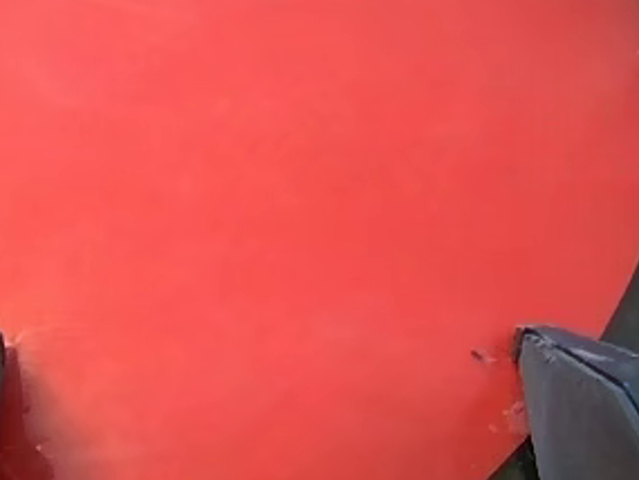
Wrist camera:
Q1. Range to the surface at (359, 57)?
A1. Somewhere near 13.9 cm.

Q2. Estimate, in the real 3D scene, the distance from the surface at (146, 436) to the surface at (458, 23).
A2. They're about 7.8 cm apart.

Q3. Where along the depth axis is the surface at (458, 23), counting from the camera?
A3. Close to 14.3 cm.

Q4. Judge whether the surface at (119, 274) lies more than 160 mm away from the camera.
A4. No

